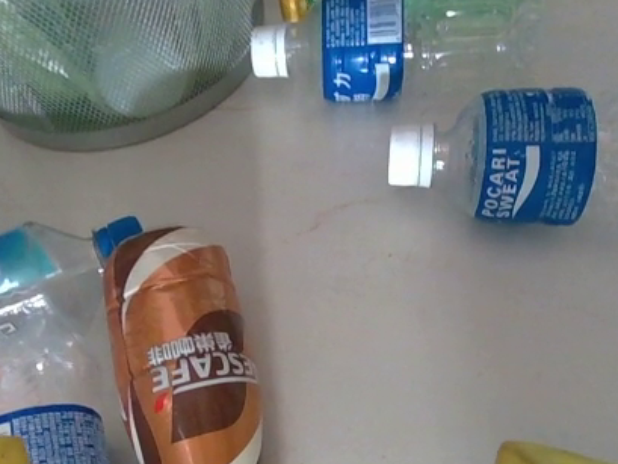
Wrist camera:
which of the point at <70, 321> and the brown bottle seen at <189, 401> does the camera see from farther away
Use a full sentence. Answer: Checking the point at <70, 321> against the brown bottle seen at <189, 401>, the farther from the camera turns out to be the point at <70, 321>.
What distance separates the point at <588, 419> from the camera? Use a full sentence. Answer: Looking through the camera, the point at <588, 419> is about 25.3 cm away.
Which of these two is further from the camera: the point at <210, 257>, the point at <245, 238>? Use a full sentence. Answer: For the point at <210, 257> versus the point at <245, 238>, the deeper object is the point at <245, 238>.
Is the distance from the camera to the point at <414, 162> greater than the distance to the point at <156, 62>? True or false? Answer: False.
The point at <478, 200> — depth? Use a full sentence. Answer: The distance from the camera to the point at <478, 200> is 28.5 cm.
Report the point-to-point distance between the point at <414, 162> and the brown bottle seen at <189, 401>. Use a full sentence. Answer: The distance from the point at <414, 162> to the brown bottle seen at <189, 401> is 15.7 cm.
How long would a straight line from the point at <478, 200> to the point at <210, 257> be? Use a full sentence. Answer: Measured in 3D, the distance from the point at <478, 200> to the point at <210, 257> is 12.7 cm.
